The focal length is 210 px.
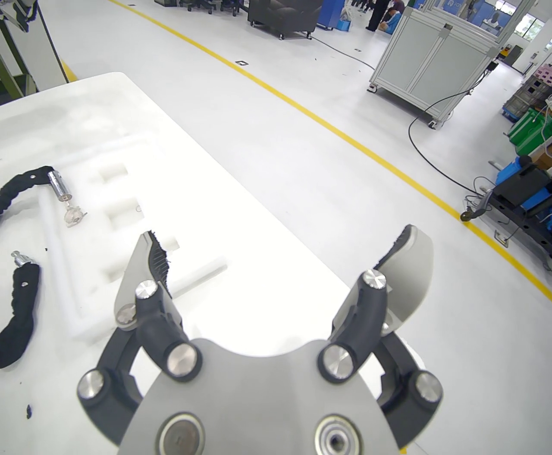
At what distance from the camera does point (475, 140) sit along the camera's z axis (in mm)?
2294

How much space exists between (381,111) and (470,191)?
1198 millimetres

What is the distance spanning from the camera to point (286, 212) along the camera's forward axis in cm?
116.2

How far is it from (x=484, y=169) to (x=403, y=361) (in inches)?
117.02

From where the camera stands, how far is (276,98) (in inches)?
74.53

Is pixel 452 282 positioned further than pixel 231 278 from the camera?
Yes

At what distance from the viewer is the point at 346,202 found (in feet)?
4.219

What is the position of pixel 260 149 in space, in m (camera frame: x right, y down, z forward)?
(-0.040, -0.511, 1.434)

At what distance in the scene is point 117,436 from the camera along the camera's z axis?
5.5 cm

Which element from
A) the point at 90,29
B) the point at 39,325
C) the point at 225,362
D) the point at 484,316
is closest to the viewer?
the point at 225,362

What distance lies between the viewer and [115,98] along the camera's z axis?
0.504 m

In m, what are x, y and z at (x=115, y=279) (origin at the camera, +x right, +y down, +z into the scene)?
(-0.190, 0.073, 0.259)

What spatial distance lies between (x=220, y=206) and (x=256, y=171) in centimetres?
98.1

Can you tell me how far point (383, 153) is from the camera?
66.95 inches

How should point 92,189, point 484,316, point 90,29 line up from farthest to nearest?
point 90,29 → point 484,316 → point 92,189

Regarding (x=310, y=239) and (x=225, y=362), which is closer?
(x=225, y=362)

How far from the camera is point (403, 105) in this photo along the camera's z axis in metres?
2.401

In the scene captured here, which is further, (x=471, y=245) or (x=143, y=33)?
(x=143, y=33)

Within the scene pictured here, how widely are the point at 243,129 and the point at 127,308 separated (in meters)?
1.637

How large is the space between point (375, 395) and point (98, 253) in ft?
1.342

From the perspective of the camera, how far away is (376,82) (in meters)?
2.336

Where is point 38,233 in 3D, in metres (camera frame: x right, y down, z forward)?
(-0.353, 0.017, 0.304)

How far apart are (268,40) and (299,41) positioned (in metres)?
0.615
